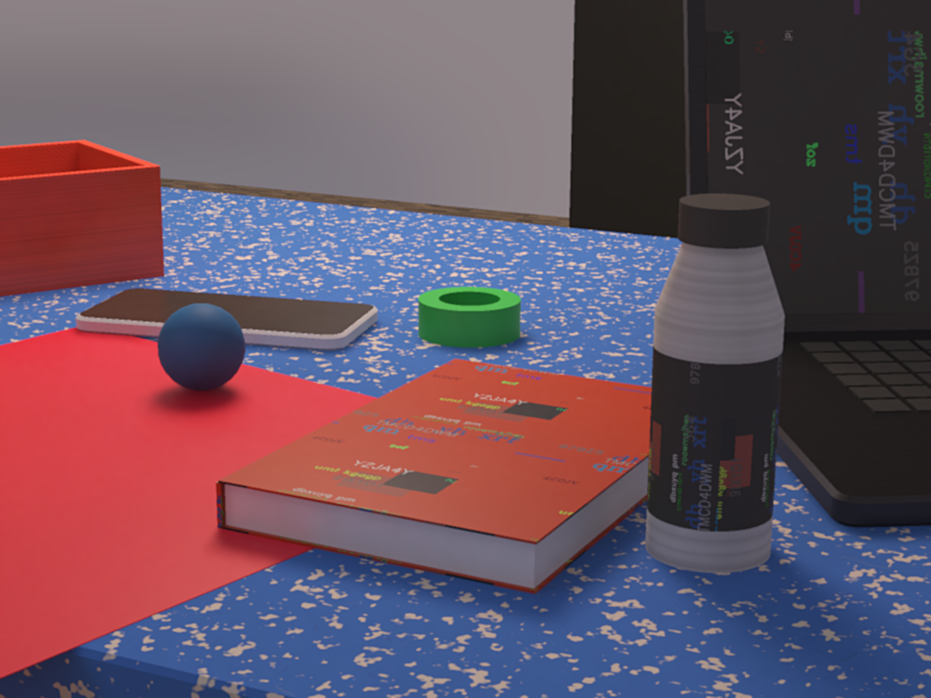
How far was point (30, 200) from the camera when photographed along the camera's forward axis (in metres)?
0.96

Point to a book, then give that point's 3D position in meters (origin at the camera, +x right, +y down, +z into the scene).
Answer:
(458, 475), at (-0.002, 0.046, 0.625)

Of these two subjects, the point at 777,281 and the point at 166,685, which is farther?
the point at 777,281

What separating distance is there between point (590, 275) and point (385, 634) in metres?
0.52

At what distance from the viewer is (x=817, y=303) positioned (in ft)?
2.81

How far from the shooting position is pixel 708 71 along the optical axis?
2.791ft

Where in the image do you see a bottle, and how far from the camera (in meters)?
(715,391), 0.571 meters

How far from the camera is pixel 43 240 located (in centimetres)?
96.9

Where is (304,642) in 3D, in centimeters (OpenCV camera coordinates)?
(-5.0, 9.0, 53.2)

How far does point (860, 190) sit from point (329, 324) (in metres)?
0.27

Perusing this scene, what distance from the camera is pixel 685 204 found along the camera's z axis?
57.0cm

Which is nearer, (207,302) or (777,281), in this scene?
(777,281)

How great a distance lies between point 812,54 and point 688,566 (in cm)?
35.9

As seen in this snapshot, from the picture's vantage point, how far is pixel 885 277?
33.85 inches

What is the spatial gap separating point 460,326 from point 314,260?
0.725ft

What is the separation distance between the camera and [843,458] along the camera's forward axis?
2.193ft

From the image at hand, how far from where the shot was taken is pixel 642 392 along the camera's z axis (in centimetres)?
72.9

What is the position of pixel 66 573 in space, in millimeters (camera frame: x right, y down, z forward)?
(-134, 76, 581)

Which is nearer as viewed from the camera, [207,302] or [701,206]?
[701,206]
